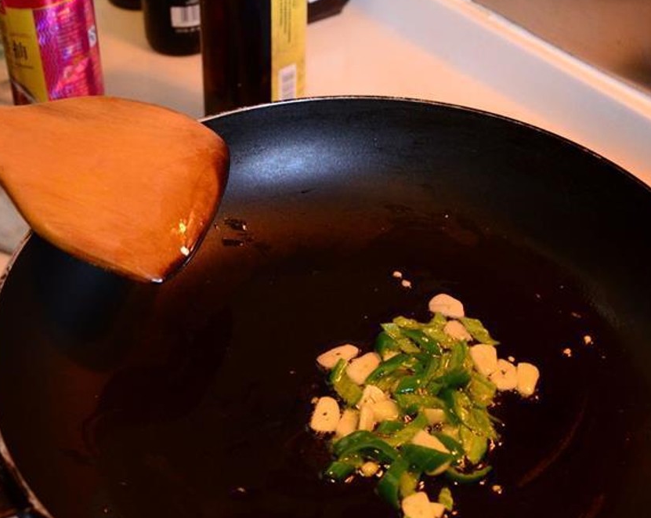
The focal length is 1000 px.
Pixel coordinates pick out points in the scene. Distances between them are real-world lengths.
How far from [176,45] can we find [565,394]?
1.99 feet

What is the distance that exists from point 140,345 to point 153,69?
450 millimetres

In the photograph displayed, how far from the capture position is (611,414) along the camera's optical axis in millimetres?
669

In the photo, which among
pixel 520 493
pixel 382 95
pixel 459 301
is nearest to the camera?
pixel 520 493

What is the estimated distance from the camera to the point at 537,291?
764 millimetres

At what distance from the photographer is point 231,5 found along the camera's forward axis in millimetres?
855

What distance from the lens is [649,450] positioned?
641 mm

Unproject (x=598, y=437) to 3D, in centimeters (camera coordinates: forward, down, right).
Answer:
(65, 12, 18)

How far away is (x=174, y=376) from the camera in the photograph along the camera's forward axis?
2.27 feet

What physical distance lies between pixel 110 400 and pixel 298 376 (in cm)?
13

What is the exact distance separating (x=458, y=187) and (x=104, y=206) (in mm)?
308

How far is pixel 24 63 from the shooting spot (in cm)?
88

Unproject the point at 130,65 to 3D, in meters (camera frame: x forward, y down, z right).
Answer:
(1.08, -0.21, -0.21)

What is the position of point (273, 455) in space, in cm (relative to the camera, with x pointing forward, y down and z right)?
(64, 13, -3)

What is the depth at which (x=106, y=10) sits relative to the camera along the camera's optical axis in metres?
1.17

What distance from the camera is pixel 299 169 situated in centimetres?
84

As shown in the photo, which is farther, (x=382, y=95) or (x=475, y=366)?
(x=382, y=95)

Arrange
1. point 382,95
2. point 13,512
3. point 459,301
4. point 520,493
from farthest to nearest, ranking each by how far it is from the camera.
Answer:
point 382,95 > point 459,301 > point 520,493 > point 13,512

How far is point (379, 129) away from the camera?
83cm

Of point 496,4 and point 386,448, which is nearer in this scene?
point 386,448

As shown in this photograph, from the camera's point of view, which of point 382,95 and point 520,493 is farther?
point 382,95

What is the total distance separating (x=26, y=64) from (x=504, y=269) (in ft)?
1.47

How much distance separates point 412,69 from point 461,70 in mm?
52
